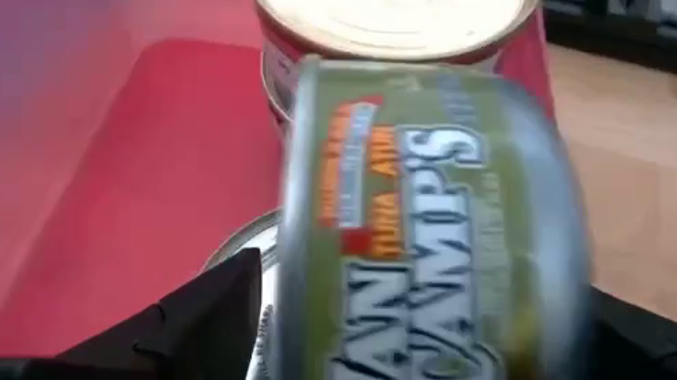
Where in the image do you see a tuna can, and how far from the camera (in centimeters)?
(430, 243), 6.5 centimeters

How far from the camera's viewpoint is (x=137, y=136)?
0.640ft

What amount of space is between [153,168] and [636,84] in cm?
22.2

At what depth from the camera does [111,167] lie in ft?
0.614

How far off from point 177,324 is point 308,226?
0.025 metres

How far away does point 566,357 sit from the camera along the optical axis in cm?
6.3

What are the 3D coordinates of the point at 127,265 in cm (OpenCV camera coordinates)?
(-8.0, 2.9, 16.5)

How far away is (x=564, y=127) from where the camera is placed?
0.643 feet

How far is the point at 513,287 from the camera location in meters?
0.063

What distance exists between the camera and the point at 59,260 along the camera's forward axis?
0.166 m

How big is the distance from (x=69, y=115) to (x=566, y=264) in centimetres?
20.2

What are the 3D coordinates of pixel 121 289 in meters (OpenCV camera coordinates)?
(-0.080, 0.036, 0.161)

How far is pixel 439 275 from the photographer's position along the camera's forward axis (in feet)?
0.207

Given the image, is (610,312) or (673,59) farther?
(673,59)

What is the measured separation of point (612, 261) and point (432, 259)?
0.135 meters

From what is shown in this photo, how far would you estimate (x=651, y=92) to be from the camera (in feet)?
0.671

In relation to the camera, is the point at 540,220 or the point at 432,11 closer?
the point at 540,220

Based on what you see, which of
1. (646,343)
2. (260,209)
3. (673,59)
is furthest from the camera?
(673,59)
